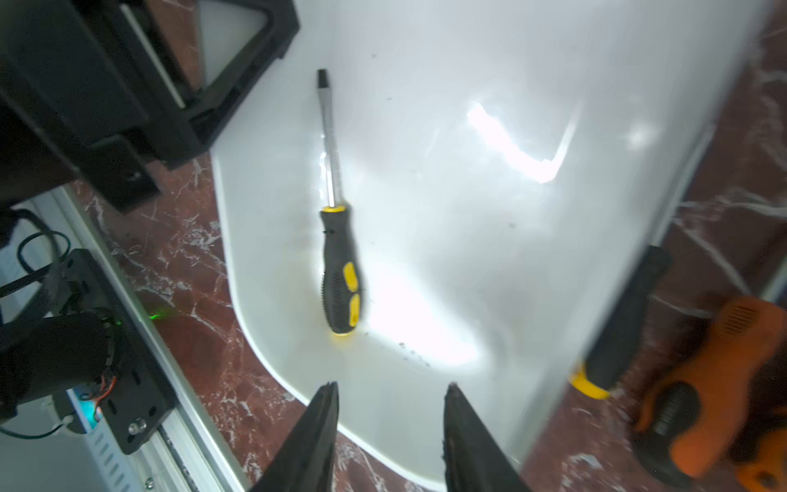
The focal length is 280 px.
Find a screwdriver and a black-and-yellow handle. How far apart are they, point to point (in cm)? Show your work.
Screwdriver: pixel (340, 264), depth ~ 17.7 cm
Black-and-yellow handle: pixel (622, 323), depth ~ 15.6 cm
Offset across the image ~ 16.6 cm
Depth offset = 17.7 - 15.6 = 2.1 cm
Distance = sqrt(offset across the image**2 + depth offset**2) = sqrt(16.6**2 + 2.1**2) = 16.7 cm
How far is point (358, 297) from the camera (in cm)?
18.9
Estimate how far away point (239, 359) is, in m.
0.248
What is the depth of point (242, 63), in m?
0.120
